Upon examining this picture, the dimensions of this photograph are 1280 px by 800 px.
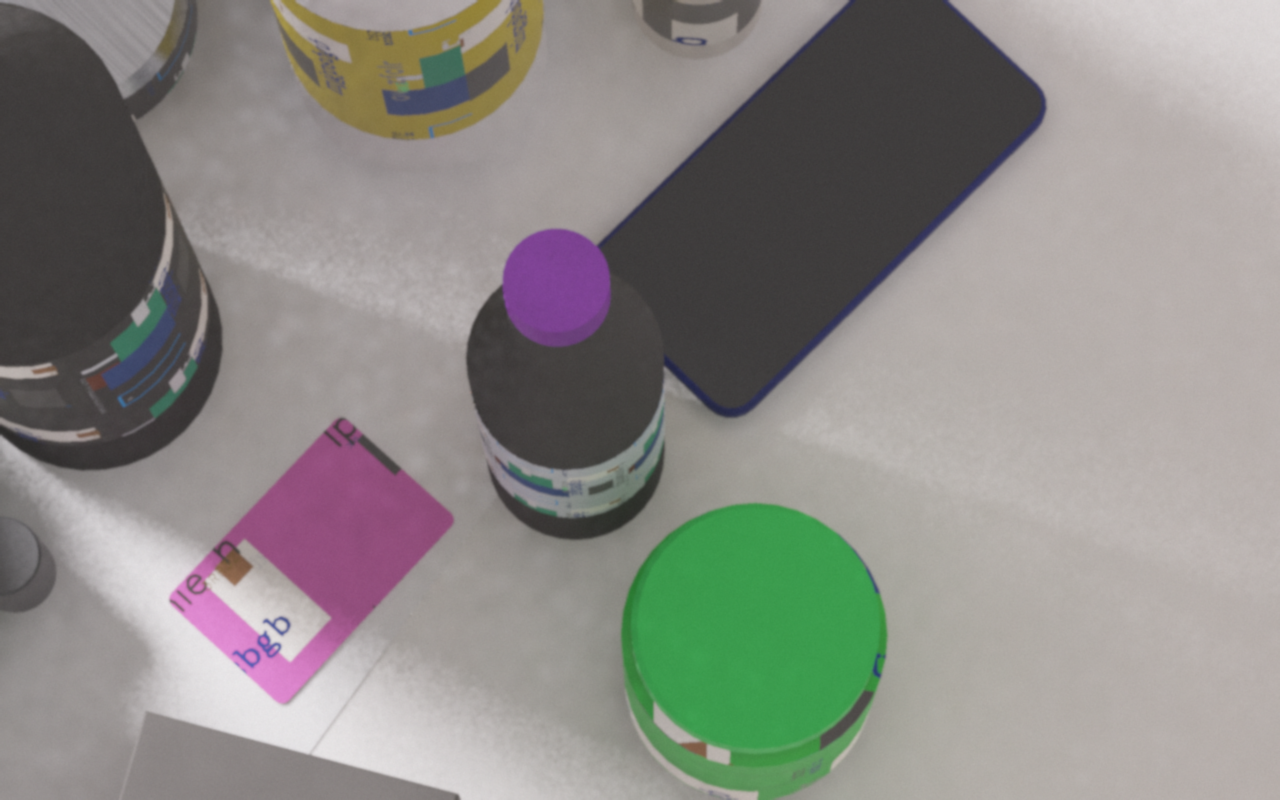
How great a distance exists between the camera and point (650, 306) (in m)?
1.315

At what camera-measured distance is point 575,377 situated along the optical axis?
1.136 meters

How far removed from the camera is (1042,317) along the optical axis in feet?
4.338

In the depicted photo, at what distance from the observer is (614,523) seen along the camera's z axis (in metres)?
1.294

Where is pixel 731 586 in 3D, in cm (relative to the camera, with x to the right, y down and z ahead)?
(2.8, 5.7, 118.9)

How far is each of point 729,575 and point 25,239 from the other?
0.249 meters

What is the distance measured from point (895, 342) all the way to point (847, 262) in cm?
3.2

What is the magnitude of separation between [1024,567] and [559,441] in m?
0.210

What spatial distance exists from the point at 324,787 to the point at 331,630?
93mm

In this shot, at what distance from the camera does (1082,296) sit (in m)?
1.324

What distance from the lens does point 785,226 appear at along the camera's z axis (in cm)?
132.1

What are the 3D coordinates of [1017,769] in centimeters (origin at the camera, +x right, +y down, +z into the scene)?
(12.5, 12.2, 128.8)

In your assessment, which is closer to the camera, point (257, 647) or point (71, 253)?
point (71, 253)

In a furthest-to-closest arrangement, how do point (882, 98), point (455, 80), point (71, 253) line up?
point (882, 98) > point (455, 80) > point (71, 253)

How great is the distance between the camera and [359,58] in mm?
1214

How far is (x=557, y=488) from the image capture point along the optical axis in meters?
1.222

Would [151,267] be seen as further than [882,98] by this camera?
No

